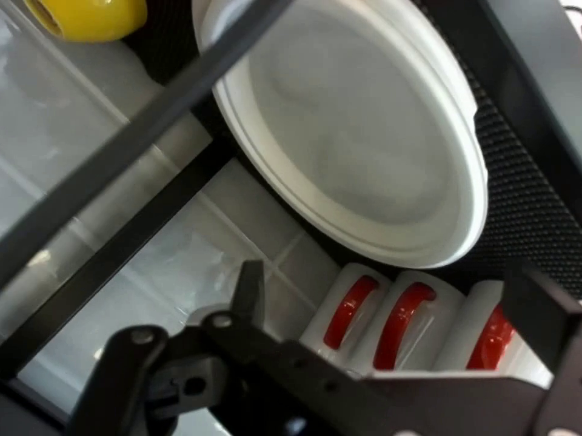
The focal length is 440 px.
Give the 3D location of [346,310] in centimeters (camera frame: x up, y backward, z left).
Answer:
(-9.1, -43.7, -5.5)

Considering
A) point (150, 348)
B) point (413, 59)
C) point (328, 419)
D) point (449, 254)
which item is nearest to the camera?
point (328, 419)

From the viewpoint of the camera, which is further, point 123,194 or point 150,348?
point 123,194

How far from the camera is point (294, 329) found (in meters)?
0.525

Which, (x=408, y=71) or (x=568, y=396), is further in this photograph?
(x=408, y=71)

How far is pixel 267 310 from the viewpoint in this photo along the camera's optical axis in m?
0.512

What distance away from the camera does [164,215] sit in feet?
1.516

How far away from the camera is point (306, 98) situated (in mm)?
295

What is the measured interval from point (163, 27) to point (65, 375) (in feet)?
1.089

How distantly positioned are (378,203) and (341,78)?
0.342ft

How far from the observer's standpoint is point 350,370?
0.393m

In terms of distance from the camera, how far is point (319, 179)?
365mm

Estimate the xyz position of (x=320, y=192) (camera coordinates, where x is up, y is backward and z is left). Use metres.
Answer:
(0.022, -0.378, -0.025)

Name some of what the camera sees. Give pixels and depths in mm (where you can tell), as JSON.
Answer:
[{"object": "dark cable", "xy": [92, 169]}, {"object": "black bar", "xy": [117, 260], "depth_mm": 441}]

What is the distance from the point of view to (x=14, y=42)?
1.371 feet

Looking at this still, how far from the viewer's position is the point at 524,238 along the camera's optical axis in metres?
0.272

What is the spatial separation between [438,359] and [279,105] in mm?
224

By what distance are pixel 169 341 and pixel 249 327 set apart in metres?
0.020
